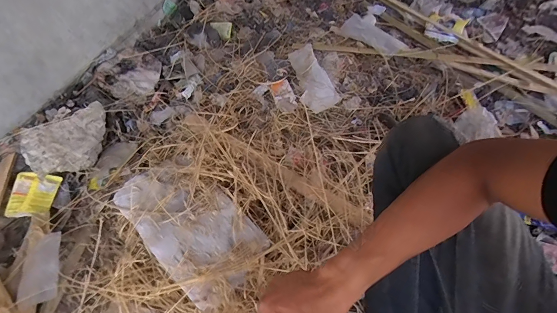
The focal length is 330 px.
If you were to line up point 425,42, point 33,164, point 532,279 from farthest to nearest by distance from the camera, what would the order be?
point 425,42
point 33,164
point 532,279

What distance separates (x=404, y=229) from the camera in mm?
391

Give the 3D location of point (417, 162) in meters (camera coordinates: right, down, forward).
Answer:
(0.213, 0.010, 0.503)

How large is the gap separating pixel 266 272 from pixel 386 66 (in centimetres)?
74.4

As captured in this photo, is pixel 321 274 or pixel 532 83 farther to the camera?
pixel 532 83

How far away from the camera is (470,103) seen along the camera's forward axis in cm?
93.4

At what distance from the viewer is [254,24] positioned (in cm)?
127.4

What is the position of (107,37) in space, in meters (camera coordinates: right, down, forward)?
(-0.571, -0.401, 1.097)

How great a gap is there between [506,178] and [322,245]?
0.454m

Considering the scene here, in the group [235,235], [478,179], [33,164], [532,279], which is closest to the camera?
[478,179]

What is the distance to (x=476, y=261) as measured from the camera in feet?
1.412

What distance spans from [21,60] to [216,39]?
59.2 cm

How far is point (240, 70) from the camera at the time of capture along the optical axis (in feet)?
3.598

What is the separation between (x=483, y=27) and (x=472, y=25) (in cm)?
3.5

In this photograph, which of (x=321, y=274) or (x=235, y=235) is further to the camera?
(x=235, y=235)

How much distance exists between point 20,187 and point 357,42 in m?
1.090

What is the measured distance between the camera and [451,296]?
1.454 ft

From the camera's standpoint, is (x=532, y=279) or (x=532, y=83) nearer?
(x=532, y=279)

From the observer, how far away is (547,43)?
41.02 inches

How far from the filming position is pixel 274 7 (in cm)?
131.1

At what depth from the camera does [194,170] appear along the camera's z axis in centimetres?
77.2

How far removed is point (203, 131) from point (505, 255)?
0.663 meters

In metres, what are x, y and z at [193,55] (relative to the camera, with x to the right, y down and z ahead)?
(-0.306, -0.363, 1.179)
